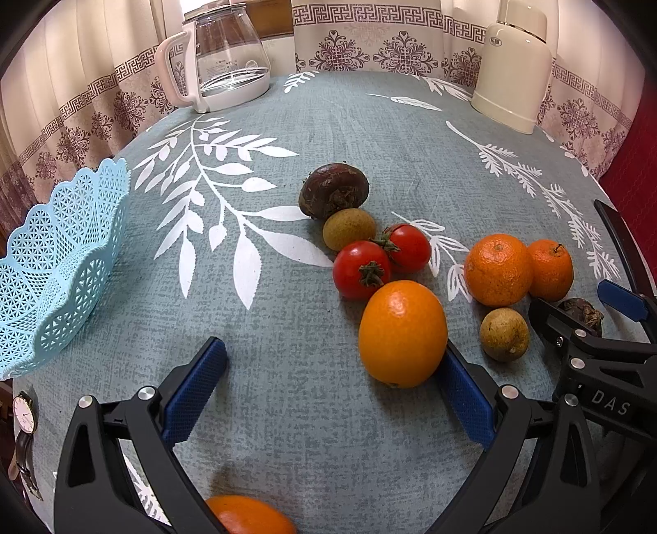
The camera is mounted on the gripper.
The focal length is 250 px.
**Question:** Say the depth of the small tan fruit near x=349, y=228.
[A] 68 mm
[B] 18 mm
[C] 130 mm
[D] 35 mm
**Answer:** [C]

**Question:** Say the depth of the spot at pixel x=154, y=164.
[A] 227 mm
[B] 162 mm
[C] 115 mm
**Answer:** [A]

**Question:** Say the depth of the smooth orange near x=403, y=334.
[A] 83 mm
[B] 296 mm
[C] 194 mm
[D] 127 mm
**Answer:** [A]

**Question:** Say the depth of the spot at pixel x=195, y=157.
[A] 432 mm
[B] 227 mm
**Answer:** [B]

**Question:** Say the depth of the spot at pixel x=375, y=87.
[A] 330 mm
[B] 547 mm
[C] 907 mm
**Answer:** [A]

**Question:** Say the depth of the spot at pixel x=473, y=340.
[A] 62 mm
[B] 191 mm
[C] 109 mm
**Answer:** [C]

